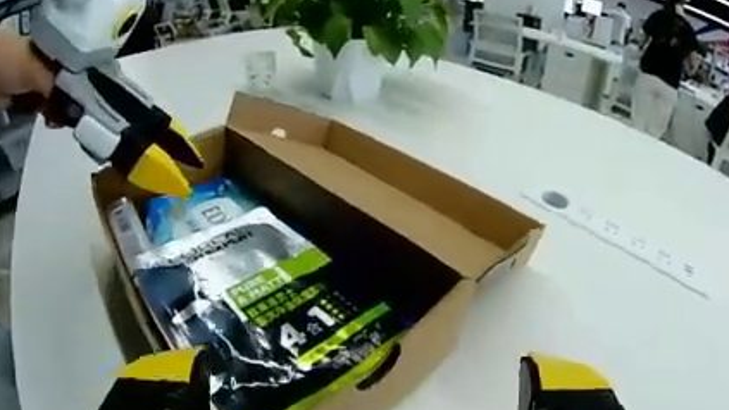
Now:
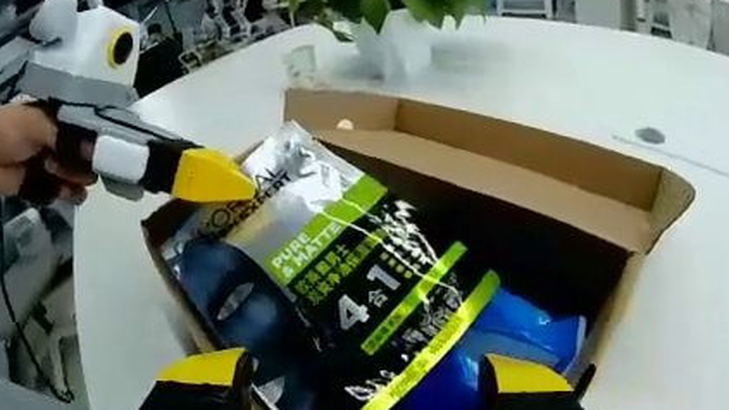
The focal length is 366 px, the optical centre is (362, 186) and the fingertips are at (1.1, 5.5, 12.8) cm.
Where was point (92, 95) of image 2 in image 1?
[88, 64]
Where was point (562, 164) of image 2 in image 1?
[453, 204]
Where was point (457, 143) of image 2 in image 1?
[371, 170]
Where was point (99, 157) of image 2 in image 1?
[80, 130]
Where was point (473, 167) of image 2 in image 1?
[372, 190]
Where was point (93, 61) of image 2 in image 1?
[101, 36]
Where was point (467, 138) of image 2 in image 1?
[380, 167]
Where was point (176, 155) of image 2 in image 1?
[139, 151]
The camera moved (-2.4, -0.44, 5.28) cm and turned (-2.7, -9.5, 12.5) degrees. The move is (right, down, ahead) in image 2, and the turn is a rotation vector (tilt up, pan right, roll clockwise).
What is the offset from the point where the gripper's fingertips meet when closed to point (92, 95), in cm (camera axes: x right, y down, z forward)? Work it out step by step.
Match in image 1: (88, 64)
Lens distortion: too large to triangulate
Depth ≈ 17.7 cm
Right of the camera ≈ -16.9 cm
Down from the camera ≈ -5.7 cm
From the fingertips = (right, down, depth) - fingertips = (-16.9, -5.7, 17.7) - (1.1, 5.5, 12.8) = (-18.0, -11.2, 4.9) cm
Is that point where the fingertips would close? no
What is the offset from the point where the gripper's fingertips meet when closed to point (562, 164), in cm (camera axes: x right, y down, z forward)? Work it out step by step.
Match in image 1: (453, 204)
Lens distortion: too large to triangulate
Depth ≈ 28.2 cm
Right of the camera ≈ 17.3 cm
Down from the camera ≈ -1.9 cm
From the fingertips = (right, down, depth) - fingertips = (17.3, -1.9, 28.2) - (1.1, 5.5, 12.8) = (16.2, -7.4, 15.4) cm
Is that point where the fingertips would close? no
